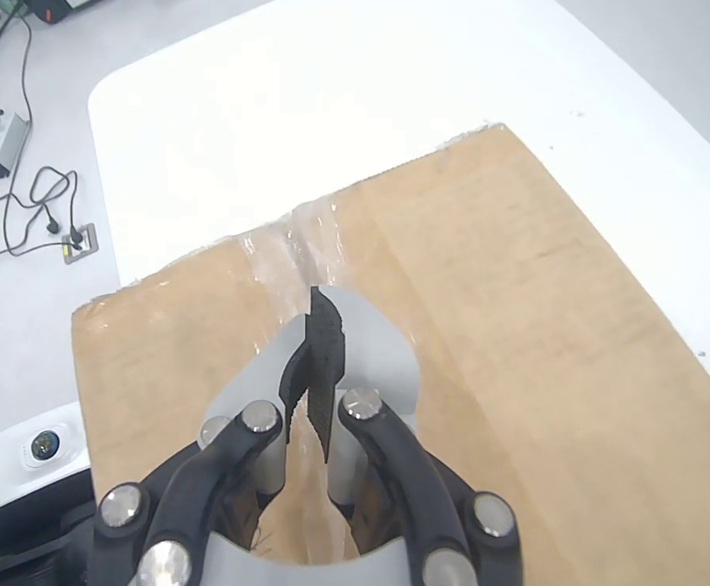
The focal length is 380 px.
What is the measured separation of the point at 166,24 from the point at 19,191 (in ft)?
2.983

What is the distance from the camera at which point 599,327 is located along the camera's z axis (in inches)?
6.03

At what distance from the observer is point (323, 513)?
13.1 centimetres

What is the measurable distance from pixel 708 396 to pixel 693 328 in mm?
224

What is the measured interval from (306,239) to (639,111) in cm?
41.6

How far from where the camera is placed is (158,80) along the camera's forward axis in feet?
1.583

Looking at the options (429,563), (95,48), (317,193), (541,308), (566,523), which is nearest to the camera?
(429,563)

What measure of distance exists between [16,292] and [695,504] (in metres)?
1.529

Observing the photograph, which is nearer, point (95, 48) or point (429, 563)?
point (429, 563)

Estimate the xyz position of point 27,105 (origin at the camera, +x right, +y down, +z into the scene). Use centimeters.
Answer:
(-135.0, -78.3, 140.9)

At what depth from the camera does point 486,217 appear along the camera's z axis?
0.578 ft

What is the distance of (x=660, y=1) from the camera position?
1386 millimetres

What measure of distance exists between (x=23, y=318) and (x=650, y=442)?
144.2 centimetres

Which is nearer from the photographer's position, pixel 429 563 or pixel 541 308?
pixel 429 563

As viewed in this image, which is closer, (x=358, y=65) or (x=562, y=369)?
(x=562, y=369)

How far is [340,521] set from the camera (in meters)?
0.130

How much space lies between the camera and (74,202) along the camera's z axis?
1.188 meters

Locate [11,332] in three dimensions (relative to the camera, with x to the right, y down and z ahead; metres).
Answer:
(-1.057, 0.118, 1.015)

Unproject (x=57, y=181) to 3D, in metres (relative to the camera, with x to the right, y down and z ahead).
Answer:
(-1.060, -0.399, 1.232)

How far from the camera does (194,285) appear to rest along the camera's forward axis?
0.560ft

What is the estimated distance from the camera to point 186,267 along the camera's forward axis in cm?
17.4

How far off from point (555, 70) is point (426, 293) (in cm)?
40.5

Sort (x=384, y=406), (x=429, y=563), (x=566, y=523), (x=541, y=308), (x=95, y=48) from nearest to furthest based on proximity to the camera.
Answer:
1. (x=429, y=563)
2. (x=384, y=406)
3. (x=566, y=523)
4. (x=541, y=308)
5. (x=95, y=48)
